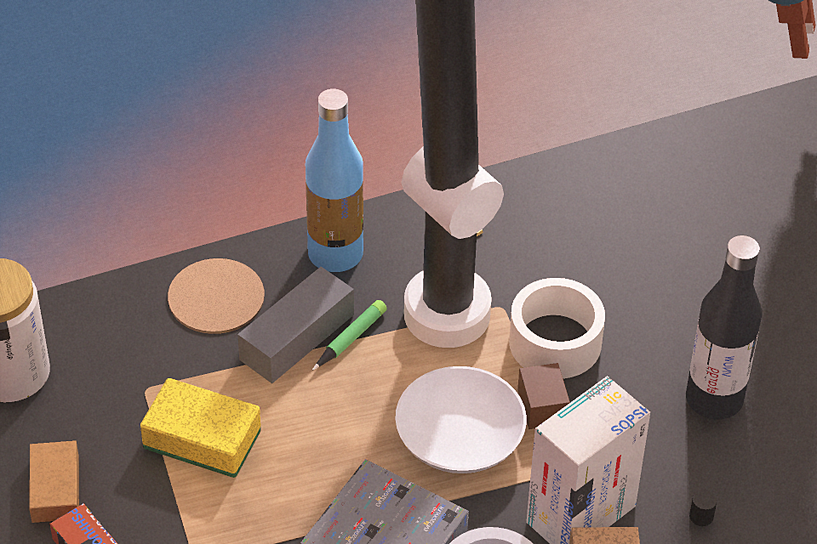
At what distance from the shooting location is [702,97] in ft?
12.451

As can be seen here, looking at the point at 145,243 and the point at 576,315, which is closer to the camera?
the point at 576,315

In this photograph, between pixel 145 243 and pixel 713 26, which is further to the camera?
pixel 713 26

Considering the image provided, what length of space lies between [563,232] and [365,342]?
268 millimetres

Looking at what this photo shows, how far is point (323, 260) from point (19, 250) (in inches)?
50.83

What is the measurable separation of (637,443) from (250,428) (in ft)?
1.274

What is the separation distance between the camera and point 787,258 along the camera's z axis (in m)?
2.399

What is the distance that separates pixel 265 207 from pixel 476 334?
1.353 meters

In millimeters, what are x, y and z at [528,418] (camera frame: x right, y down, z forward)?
(122, 148, 2230)

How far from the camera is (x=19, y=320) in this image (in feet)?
7.113

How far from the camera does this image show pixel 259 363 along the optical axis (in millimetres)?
2266

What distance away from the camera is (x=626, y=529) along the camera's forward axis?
2.096 metres

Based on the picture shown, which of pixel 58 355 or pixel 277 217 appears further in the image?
pixel 277 217

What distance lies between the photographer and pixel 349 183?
7.476ft

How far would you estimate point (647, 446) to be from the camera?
7.313ft

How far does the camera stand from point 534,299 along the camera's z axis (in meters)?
2.308

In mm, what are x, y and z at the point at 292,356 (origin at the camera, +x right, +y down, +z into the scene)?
(-120, 87, 2276)
